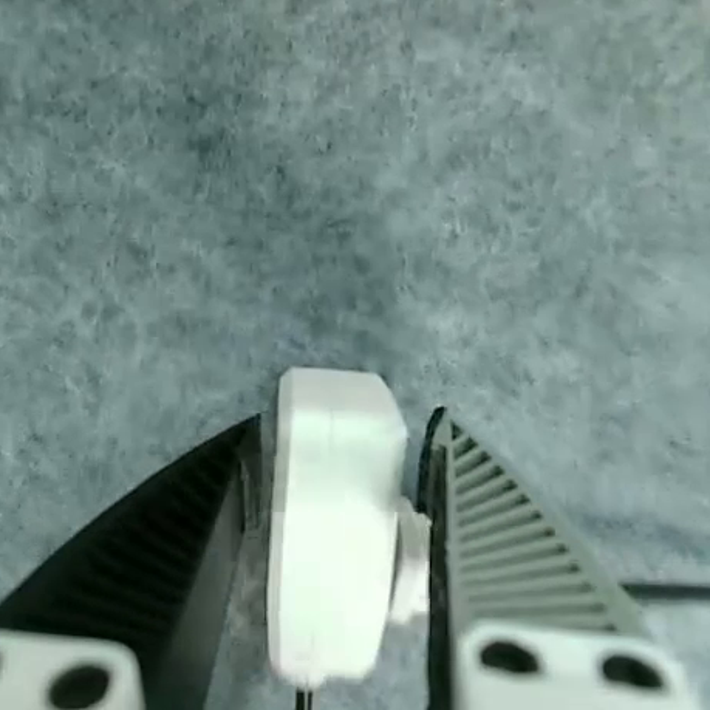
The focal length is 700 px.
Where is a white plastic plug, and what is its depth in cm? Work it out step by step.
Position in the image: (336, 540)
Endpoints: (344, 677), (353, 371)
Apparent size = sqrt((353 - 344)**2 + (677 - 371)**2) = 306 px
Real size ~ 5.2 cm
Depth = focal length * real size / apparent size = 700 * 5.2 / 306 = 11.9 cm
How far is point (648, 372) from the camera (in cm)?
12.8
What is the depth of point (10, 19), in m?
0.12
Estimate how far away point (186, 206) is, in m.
0.13
